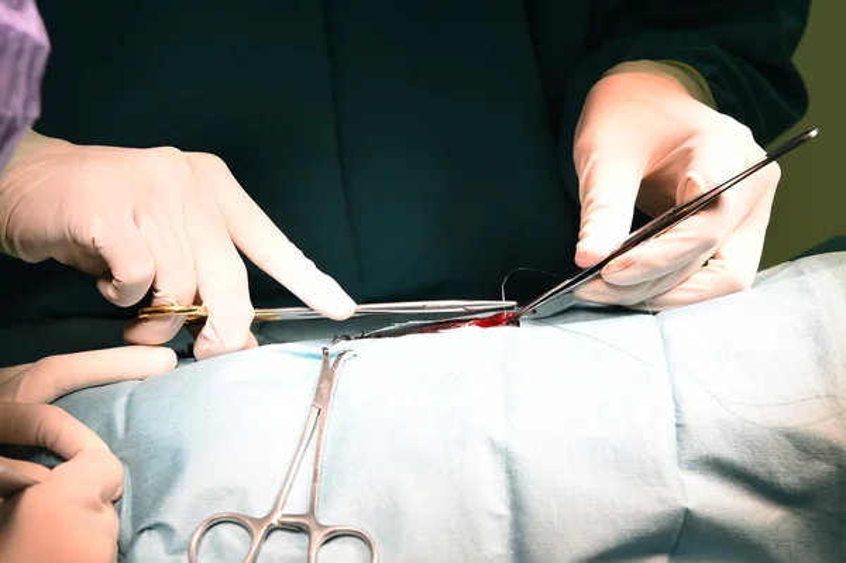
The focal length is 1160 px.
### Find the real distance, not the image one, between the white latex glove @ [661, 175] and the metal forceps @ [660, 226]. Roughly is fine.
approximately 9 cm

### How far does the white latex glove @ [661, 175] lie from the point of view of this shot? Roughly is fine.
approximately 60 cm

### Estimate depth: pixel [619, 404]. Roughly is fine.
approximately 47 cm

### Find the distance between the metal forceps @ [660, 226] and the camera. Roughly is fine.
approximately 51 cm

